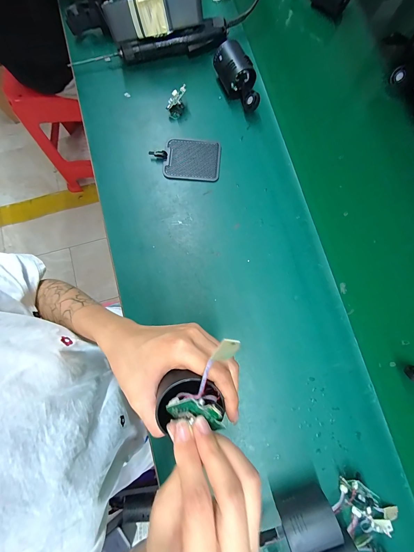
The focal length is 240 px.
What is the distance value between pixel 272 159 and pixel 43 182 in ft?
4.255

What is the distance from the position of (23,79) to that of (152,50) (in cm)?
55.3

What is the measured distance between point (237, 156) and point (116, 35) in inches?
12.21

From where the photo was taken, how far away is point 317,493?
0.328 meters

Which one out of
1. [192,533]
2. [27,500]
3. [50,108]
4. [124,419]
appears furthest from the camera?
[50,108]

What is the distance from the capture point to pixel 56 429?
221 millimetres

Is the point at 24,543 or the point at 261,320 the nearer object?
the point at 24,543

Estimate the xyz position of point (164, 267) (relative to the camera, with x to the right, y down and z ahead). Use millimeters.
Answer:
(-71, -14, 402)

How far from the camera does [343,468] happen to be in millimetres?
351

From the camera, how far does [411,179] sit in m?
0.476

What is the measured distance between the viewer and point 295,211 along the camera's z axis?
0.419m

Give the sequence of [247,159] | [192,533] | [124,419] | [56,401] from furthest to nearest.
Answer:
[247,159], [124,419], [56,401], [192,533]

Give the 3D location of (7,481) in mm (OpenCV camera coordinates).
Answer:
(-144, 149, 176)

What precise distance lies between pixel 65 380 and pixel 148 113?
456 millimetres

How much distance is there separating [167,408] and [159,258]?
26.0 cm

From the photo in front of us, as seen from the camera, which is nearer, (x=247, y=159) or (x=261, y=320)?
(x=261, y=320)

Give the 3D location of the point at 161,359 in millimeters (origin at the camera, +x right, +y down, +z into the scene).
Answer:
(-37, 69, 200)

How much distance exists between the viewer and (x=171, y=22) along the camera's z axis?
0.409m

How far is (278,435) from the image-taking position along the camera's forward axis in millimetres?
360

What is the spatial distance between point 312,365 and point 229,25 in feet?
2.077

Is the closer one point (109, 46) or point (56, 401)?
point (56, 401)

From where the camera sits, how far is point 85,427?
252mm

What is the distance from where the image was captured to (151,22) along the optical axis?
40.2 centimetres
